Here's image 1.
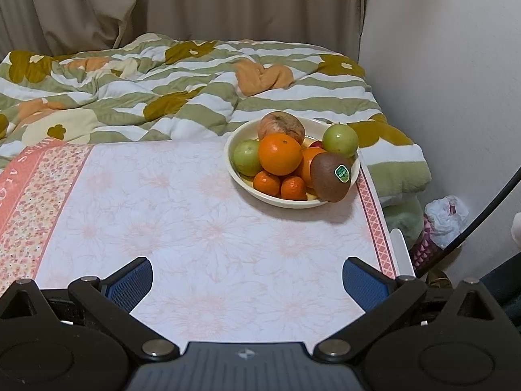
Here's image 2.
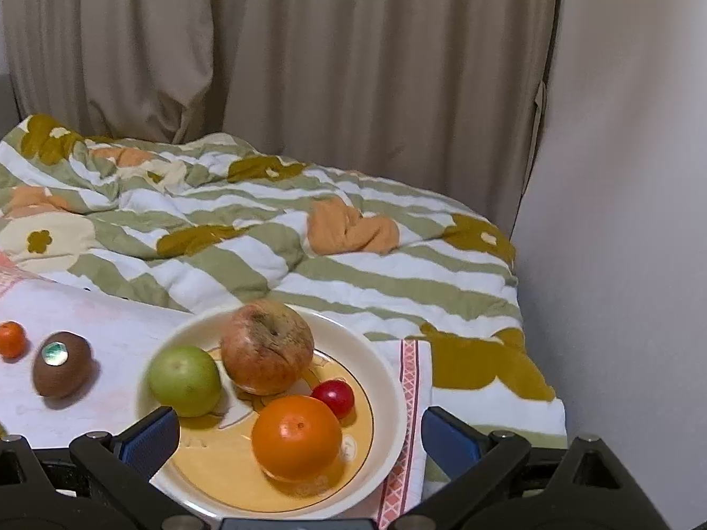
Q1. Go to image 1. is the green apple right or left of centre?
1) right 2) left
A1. 1

